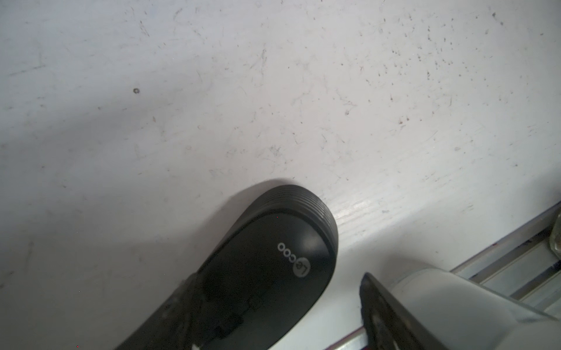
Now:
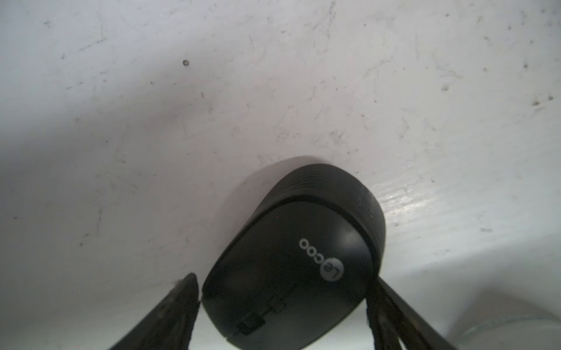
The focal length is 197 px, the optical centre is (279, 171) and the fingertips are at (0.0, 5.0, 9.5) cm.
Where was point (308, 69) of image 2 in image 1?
[248, 98]
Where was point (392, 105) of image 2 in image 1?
[314, 125]
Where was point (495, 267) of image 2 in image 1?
[394, 238]
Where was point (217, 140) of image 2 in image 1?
[170, 159]
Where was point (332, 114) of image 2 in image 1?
[270, 133]
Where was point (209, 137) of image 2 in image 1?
[162, 156]
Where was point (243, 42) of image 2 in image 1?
[192, 75]
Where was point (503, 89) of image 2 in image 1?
[381, 113]
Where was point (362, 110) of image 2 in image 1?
[293, 129]
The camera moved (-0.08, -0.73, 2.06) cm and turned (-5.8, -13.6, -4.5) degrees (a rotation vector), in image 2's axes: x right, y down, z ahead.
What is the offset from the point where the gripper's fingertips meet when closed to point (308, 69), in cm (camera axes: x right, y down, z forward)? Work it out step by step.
In image 1: (248, 98)
Lens distortion: small
Without the rotation = (248, 98) rotated by (5.8, 13.6, 4.5) degrees = (302, 74)
Shift in x = 302 - 308 = -6 px, too small to triangulate
Depth ≈ 10.0 cm
Right of the camera ≈ 1.5 cm
Down from the camera ≈ -4.8 cm
From the fingertips = (right, down, depth) - fingertips = (1.5, -4.8, 10.0) - (0.0, 5.0, 9.5) = (1.5, -9.8, 0.5) cm
Between the fingers? no
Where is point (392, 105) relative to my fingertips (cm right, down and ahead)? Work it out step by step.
In image 1: (314, 125)
Lens distortion: small
Without the rotation = (314, 125) rotated by (5.8, 13.6, 4.5) degrees = (372, 104)
Shift in x = 372 - 392 = -20 px
Pixels from centre = 372 - 279 = 93 px
Depth = (focal length · move right - pixels from centre · move ahead) / shift = (197 · (-0.08) - 93 · 2.06) / (-20) = (-15.76 - 191.58) / (-20) = -207.34 / (-20) = 10.4 cm
Right of the camera ≈ 6.0 cm
Down from the camera ≈ -3.3 cm
From the fingertips = (right, down, depth) - fingertips = (6.0, -3.3, 10.4) - (0.0, 5.0, 9.5) = (6.0, -8.3, 0.9) cm
Between the fingers? no
